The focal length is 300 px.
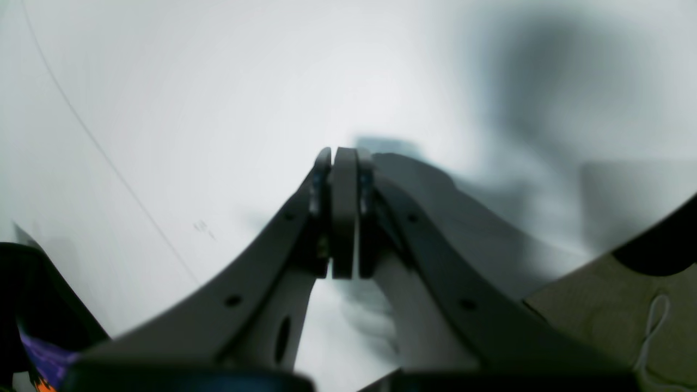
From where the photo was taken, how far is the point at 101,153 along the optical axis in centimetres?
21.2

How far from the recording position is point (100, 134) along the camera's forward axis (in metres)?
0.21

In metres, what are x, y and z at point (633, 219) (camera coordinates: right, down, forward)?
(0.090, 0.007, 0.093)

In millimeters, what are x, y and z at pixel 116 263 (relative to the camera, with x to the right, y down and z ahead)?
(-177, 51, 226)

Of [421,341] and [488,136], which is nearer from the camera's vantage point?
[421,341]

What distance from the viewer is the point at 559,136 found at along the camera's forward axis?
0.322 feet

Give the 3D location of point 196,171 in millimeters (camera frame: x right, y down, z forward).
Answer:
(-88, -15, 172)

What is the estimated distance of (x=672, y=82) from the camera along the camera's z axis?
0.09 meters

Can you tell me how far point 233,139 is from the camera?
0.16 meters

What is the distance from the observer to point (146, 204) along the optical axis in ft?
0.65

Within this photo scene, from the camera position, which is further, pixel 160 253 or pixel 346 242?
pixel 160 253

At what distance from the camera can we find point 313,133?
0.14 meters

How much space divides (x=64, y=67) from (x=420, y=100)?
0.26 meters

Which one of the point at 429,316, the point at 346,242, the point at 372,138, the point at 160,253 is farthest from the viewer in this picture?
the point at 160,253

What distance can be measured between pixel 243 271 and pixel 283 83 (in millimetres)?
101

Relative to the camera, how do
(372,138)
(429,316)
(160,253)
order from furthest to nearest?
(160,253), (372,138), (429,316)

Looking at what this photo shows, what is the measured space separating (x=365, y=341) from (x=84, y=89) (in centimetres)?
25.2

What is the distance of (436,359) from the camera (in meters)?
0.06

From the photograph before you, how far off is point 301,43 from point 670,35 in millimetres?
125

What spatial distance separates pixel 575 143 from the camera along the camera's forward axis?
9.7cm

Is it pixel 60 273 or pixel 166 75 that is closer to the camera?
pixel 166 75

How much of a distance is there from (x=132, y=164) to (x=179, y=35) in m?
0.09

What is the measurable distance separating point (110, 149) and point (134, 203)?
4.1 centimetres
